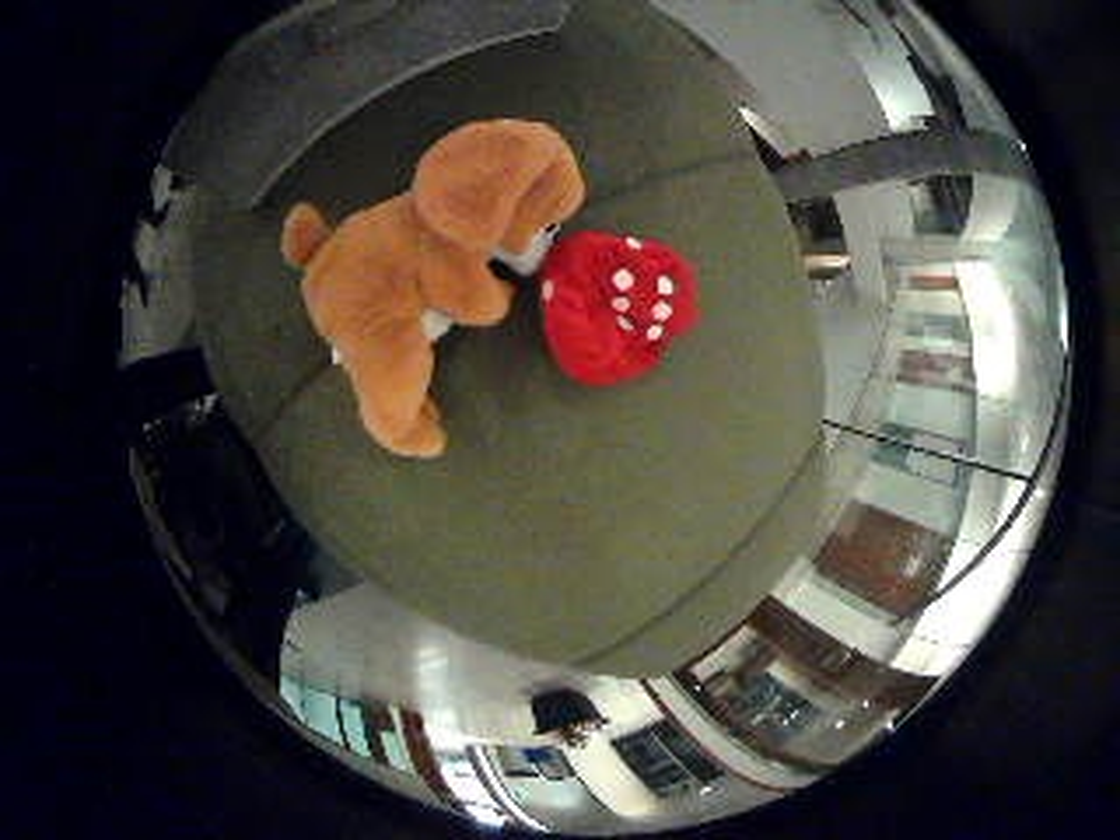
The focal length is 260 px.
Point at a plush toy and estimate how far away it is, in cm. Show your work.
Location: (617, 292)
Endpoints: (619, 236), (619, 379)
Span in pixels = 379 - 236 = 143 px
Physical span ≈ 9.1 cm
Depth = focal length · physical span / span in pixels = 260 · 9.1 / 143 = 16.5 cm
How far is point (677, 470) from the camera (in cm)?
27.2
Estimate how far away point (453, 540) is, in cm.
18.5
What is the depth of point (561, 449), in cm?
21.6
